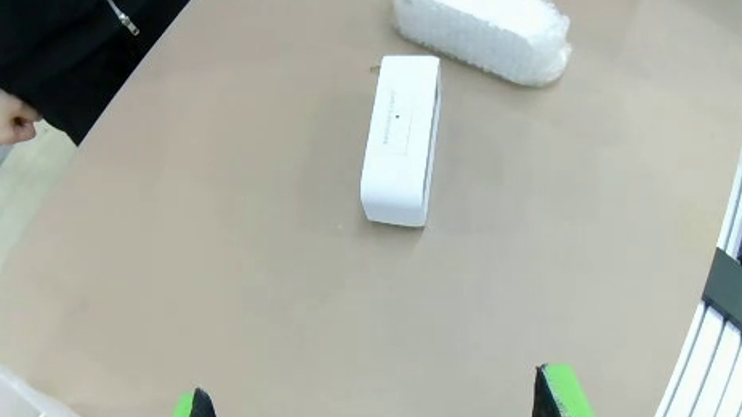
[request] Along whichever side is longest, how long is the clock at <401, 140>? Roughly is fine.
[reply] approx. 140 mm
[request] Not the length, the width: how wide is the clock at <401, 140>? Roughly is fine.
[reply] approx. 52 mm
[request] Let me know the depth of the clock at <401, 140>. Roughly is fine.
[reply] approx. 438 mm
